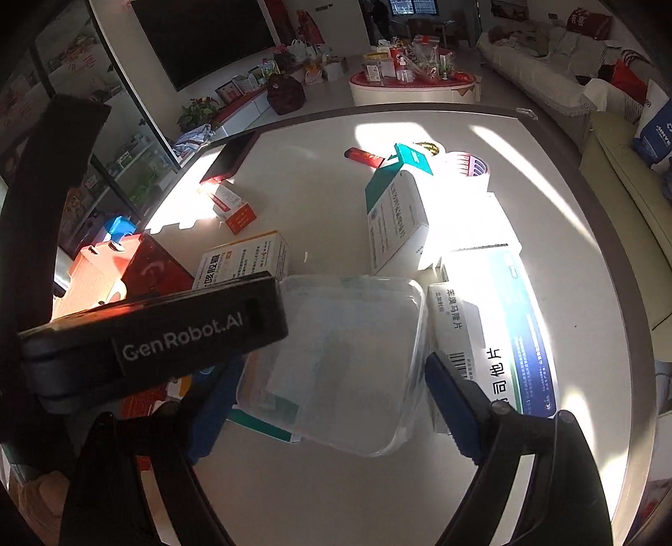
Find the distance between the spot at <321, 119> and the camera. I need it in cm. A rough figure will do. 42 centimeters
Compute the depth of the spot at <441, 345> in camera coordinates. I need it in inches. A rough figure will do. 5 inches
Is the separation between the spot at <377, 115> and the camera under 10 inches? No
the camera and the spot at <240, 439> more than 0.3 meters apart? No
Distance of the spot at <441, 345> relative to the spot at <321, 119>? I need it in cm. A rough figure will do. 46 centimeters
